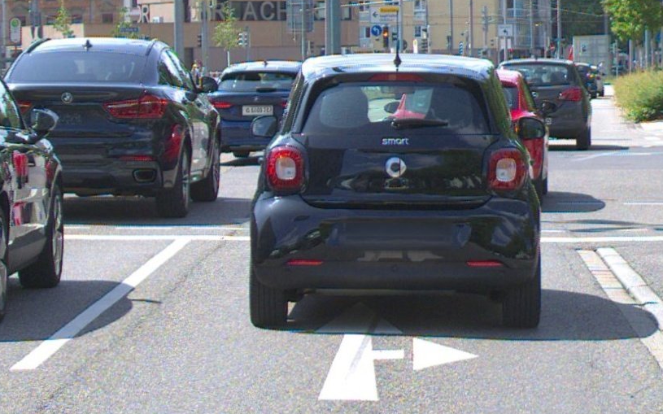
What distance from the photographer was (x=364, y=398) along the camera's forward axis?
1215cm

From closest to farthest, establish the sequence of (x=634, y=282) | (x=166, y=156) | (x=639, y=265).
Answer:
1. (x=634, y=282)
2. (x=639, y=265)
3. (x=166, y=156)

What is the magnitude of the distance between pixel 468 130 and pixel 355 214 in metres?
0.76

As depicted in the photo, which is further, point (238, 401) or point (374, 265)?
point (374, 265)

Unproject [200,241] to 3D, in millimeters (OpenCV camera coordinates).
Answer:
(-1034, 275, 22099)

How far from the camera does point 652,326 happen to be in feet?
50.7

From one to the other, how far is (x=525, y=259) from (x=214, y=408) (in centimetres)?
348

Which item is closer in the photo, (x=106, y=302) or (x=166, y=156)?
(x=106, y=302)

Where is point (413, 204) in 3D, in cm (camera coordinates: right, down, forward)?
(44, -1, 1502)

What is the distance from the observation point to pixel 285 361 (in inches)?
533

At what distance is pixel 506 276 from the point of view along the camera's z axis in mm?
15065

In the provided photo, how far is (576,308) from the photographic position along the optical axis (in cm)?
1656

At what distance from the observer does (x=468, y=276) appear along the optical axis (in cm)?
1499

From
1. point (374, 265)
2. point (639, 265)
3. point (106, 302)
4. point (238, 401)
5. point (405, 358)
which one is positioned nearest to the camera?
point (238, 401)

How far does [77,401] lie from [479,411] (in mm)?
1763

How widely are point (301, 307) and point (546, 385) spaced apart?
2810mm

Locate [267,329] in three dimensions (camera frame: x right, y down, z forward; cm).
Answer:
(-35, 66, 1513)

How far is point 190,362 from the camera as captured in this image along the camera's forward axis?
13.5 m

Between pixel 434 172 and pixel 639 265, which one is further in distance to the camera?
pixel 639 265

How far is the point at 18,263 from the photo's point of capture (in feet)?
50.7

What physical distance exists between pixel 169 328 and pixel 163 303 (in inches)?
63.8

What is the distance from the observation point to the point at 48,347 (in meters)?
14.1

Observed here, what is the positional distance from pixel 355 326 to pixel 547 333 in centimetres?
105
